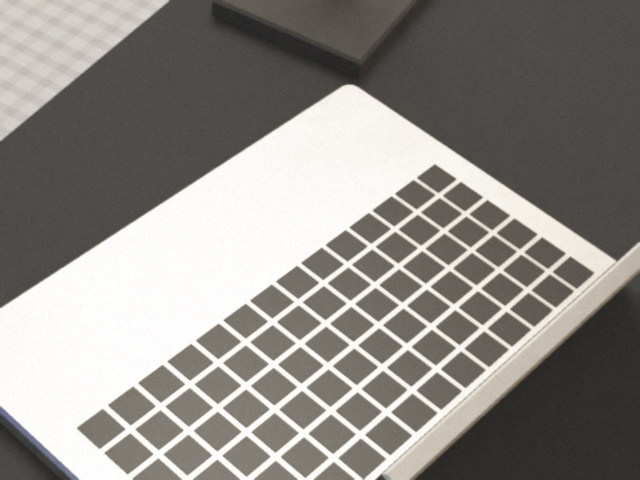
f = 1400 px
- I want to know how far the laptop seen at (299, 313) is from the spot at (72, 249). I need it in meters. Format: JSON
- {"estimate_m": 0.128}
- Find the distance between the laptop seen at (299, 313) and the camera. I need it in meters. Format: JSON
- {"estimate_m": 0.705}
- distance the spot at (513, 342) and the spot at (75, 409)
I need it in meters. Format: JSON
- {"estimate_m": 0.220}
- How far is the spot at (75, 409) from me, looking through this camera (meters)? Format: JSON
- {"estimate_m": 0.653}
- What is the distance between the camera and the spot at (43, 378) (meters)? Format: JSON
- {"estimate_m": 0.663}
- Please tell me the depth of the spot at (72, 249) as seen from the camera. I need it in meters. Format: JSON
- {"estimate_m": 0.736}
